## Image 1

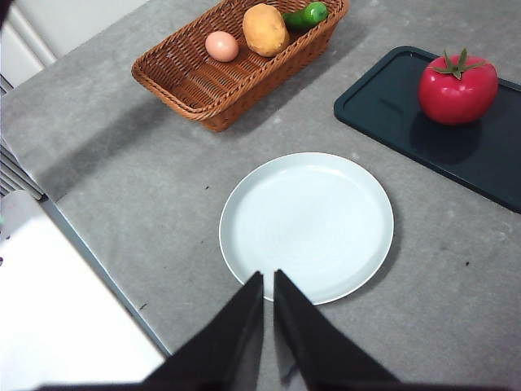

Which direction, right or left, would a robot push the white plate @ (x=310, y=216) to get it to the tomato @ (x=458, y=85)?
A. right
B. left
A. right

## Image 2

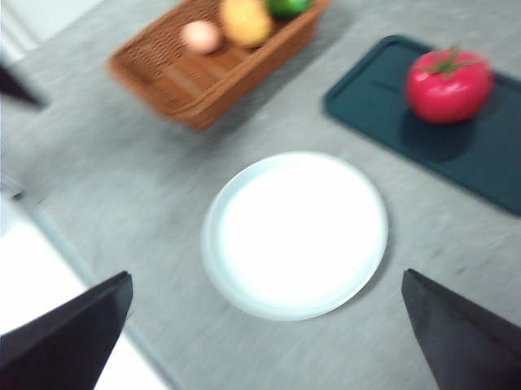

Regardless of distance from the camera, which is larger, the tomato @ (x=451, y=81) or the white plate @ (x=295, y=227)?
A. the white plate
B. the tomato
A. the white plate

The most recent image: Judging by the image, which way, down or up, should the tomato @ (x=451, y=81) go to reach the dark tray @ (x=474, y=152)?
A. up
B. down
B. down

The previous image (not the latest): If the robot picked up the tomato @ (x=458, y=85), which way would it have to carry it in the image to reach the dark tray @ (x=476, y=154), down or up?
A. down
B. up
A. down

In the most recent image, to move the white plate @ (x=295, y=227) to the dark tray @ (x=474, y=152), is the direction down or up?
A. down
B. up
B. up

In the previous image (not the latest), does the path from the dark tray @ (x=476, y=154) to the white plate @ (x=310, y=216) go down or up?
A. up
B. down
B. down

